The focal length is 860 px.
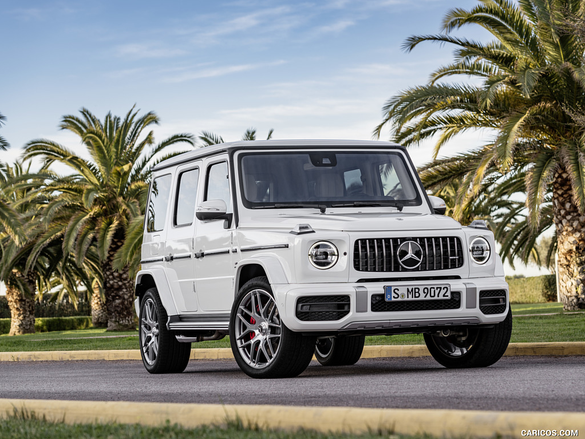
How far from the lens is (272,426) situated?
15.6 ft

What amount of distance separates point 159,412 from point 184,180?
521 centimetres

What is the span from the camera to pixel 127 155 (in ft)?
99.1

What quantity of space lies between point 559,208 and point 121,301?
1581cm

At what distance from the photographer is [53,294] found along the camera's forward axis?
173 feet

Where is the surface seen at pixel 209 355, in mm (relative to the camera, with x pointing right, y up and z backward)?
(-1303, -2131, -13523)

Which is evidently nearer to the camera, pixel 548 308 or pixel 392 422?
pixel 392 422

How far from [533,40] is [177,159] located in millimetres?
13655

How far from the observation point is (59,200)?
94.1 feet

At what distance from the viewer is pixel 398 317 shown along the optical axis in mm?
7687

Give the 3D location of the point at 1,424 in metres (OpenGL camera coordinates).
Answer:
(-1.82, -1.28, -5.39)

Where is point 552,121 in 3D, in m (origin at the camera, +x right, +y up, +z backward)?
(6.46, 2.44, -21.53)

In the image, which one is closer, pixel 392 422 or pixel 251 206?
pixel 392 422

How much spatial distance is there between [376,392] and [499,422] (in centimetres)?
241

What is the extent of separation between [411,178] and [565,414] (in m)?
5.54

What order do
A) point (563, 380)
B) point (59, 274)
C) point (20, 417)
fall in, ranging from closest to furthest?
point (20, 417)
point (563, 380)
point (59, 274)

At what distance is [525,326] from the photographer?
1766 centimetres

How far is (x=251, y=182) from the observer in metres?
8.96

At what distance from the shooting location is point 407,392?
634cm

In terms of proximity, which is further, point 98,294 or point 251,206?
point 98,294

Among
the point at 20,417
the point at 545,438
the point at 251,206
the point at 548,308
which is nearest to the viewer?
the point at 545,438

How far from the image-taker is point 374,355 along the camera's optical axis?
38.9 feet

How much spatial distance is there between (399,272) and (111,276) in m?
24.6
